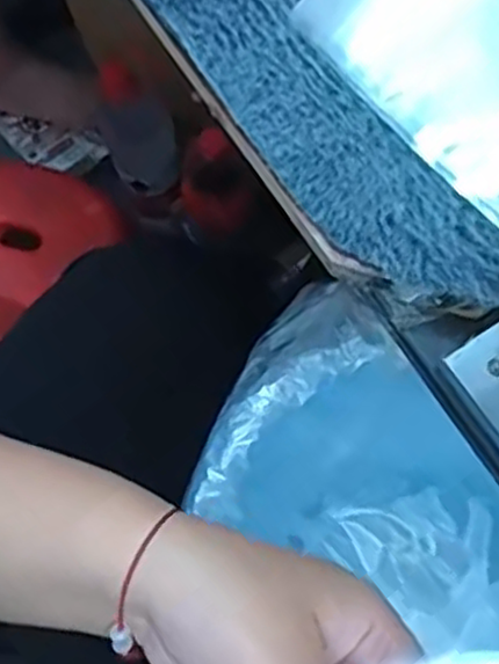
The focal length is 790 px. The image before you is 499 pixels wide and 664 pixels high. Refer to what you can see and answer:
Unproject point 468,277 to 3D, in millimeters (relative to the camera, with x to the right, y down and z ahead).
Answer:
(108, -26, 383)

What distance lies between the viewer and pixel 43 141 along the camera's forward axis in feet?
3.823

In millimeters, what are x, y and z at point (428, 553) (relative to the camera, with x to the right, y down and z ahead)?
(152, 187, 642)

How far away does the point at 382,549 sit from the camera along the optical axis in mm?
646

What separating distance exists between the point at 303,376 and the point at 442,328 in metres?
0.153

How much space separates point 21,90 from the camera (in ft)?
3.790

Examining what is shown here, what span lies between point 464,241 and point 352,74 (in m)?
0.109

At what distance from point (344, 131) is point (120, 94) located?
0.590 meters

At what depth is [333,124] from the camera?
1.384 ft

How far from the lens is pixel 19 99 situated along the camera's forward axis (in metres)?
1.161

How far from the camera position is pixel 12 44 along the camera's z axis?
50.07 inches

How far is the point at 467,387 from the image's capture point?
38.4 centimetres

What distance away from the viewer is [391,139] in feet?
1.374

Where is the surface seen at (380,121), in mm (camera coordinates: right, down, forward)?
(70, -109, 421)

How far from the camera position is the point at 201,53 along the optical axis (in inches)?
17.00
